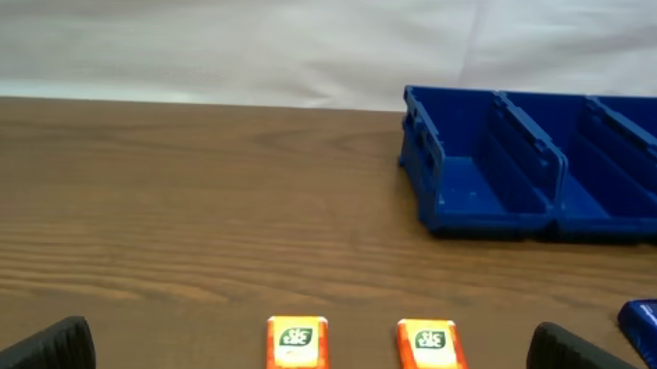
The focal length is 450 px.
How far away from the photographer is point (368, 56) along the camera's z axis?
571mm

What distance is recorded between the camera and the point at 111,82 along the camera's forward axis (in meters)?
0.582

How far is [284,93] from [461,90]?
0.233 m

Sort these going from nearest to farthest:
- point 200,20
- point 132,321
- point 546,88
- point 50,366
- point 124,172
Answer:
point 50,366 → point 132,321 → point 124,172 → point 200,20 → point 546,88

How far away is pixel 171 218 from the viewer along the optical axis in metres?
0.391

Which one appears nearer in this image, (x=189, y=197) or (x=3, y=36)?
(x=189, y=197)

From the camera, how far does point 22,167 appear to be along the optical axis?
1.439 ft

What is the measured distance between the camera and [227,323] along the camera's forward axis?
30.1 cm

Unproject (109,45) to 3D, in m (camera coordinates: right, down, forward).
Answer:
(-0.280, -0.178, 0.554)

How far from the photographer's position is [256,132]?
0.543 meters

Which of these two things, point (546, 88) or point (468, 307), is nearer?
point (468, 307)

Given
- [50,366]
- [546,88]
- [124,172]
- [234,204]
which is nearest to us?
[50,366]

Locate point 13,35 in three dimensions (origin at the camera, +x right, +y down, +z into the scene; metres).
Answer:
(-0.400, -0.189, 0.542)

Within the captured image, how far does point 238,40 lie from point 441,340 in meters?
0.429

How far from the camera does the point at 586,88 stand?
0.607 meters

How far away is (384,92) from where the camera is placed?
0.599 metres

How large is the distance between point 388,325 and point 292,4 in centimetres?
39.2

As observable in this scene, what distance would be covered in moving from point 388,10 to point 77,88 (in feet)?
1.373

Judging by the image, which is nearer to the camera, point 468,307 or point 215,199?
point 468,307

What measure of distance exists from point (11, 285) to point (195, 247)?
0.132m

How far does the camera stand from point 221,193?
0.430 metres

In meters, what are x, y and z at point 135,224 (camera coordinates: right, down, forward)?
(-0.167, 0.034, 0.380)

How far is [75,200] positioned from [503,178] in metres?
0.402
